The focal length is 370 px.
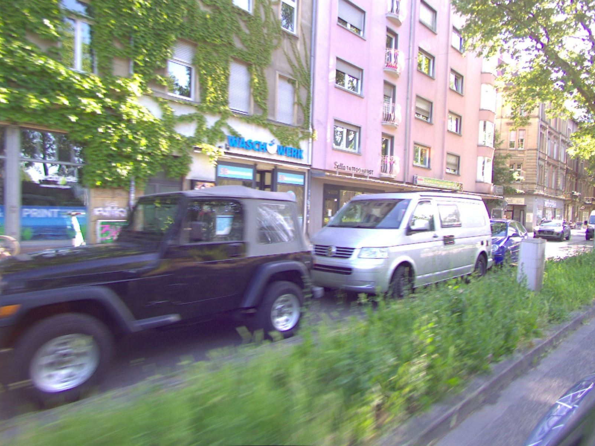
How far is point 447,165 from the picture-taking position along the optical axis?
26.3 metres

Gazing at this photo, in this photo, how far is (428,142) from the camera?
2402 centimetres

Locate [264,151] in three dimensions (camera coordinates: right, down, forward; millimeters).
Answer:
(-1359, -2764, 14708)

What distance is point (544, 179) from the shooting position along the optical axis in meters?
44.7

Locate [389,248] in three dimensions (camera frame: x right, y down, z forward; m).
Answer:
(1.41, 0.38, 5.88)

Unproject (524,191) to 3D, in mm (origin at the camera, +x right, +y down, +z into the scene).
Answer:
(24820, -3335, 42480)

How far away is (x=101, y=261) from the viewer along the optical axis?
10.3 feet

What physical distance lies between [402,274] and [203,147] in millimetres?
8471

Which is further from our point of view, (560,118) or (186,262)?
(560,118)

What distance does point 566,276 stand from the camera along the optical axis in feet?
25.0

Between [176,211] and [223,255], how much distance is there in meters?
0.73

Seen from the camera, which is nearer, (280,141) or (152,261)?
(152,261)

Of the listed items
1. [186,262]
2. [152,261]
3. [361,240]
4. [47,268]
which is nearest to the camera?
[47,268]

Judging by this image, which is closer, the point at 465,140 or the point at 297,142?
the point at 297,142

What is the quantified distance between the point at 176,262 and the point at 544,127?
50480mm

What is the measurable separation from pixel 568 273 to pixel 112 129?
463 inches

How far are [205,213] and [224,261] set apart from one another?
1.23 metres

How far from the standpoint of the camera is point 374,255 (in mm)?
6125

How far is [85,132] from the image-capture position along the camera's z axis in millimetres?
9863

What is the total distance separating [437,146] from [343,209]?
19.9 meters

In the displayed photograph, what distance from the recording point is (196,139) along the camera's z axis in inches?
491

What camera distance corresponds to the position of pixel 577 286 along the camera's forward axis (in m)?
7.36

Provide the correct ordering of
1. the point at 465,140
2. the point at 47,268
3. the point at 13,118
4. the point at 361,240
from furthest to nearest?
the point at 465,140, the point at 13,118, the point at 361,240, the point at 47,268
